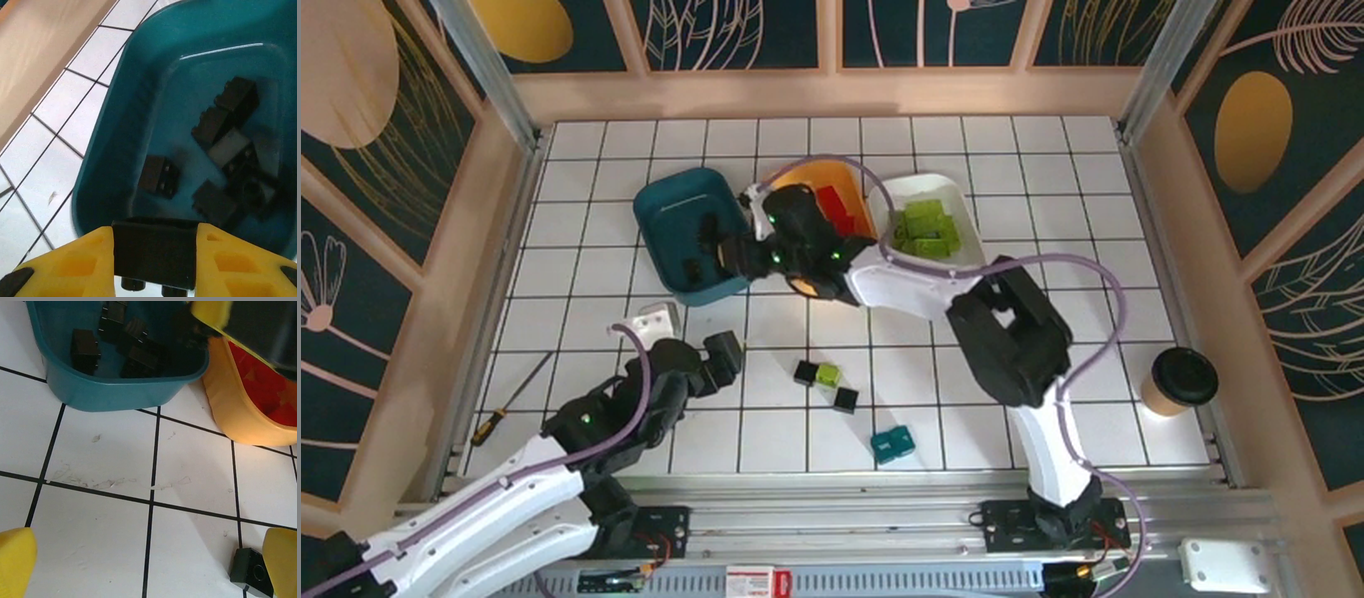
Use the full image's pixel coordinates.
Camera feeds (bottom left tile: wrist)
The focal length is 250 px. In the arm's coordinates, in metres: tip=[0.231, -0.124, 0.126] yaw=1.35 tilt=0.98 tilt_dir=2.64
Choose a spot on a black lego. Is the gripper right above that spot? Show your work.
Black lego: at (250, 579)
Going straight down, the gripper lands at: (89, 556)
Offset right in the picture ≈ 0.136 m
Offset up in the picture ≈ -0.016 m
Picture right, in the arm's axes = (cos(yaw), sin(yaw)) = (cos(1.35), sin(1.35)) = (0.219, 0.976)
Picture up, in the arm's axes = (-sin(yaw), cos(yaw)) = (-0.976, 0.219)
Move = offset right × picture right + offset up × picture up = 0.136 × (0.219, 0.976) + (-0.016) × (-0.976, 0.219) = (0.045, 0.129) m
Target = tip + move = (0.231, -0.124) + (0.045, 0.129) = (0.276, 0.005) m
Length of the move = √(0.045² + 0.129²) = 0.137 m
Lined up (within 0.02 m)? 0.137 ≥ 0.02, so no
